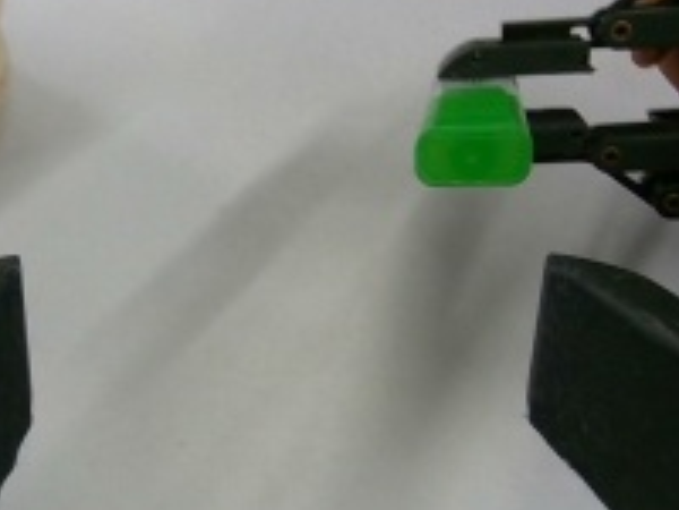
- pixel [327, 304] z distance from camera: 25.4 centimeters
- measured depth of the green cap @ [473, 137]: 17.7 centimeters
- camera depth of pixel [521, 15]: 40.6 centimeters
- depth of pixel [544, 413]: 10.3 centimeters
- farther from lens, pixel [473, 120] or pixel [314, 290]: pixel [314, 290]
